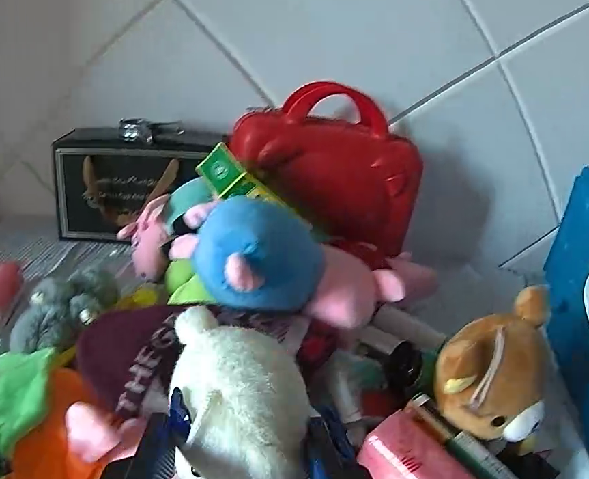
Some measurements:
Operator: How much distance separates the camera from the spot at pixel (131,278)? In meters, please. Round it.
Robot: 0.57 m.
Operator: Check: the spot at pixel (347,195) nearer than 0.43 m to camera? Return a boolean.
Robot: False
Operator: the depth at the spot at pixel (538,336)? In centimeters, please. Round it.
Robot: 32 cm.
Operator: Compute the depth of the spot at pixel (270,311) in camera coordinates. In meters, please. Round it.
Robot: 0.32 m.
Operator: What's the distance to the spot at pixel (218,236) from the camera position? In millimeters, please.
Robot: 307 mm.
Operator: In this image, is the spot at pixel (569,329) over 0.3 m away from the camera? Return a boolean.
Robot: True
